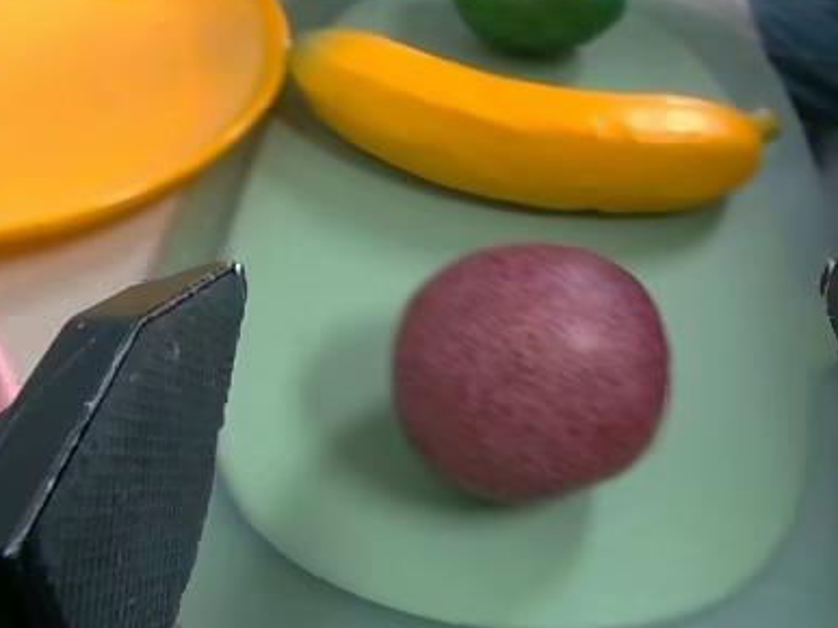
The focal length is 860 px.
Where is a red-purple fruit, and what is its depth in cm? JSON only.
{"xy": [533, 354], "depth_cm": 17.0}
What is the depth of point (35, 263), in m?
0.236
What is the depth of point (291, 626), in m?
0.173
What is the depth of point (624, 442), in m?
0.176
